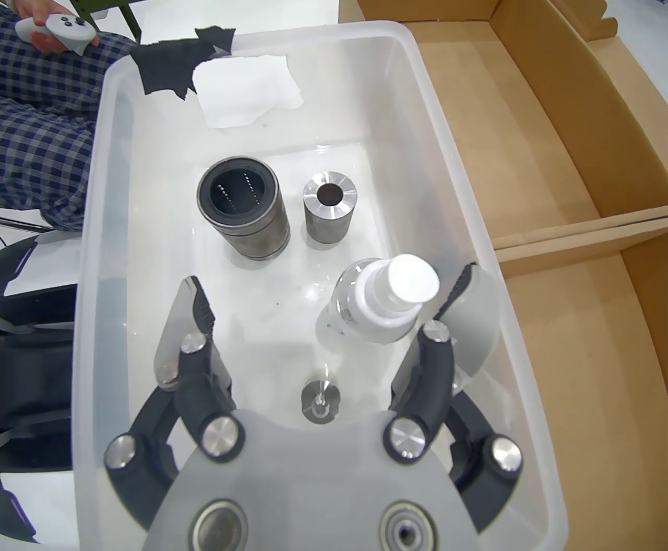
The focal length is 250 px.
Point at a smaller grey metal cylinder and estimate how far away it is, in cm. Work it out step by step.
Pixel: (331, 214)
Opposite edges: (303, 199), (352, 214)
Size in the image = √((352 - 303)² + (214 - 199)²) = 51 px
Actual size ≈ 3.5 cm
Depth = focal length · actual size / size in the image = 250 · 3.5 / 51 = 17.2 cm
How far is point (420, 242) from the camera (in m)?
0.172
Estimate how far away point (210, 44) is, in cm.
14.7
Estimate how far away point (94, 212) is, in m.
0.121
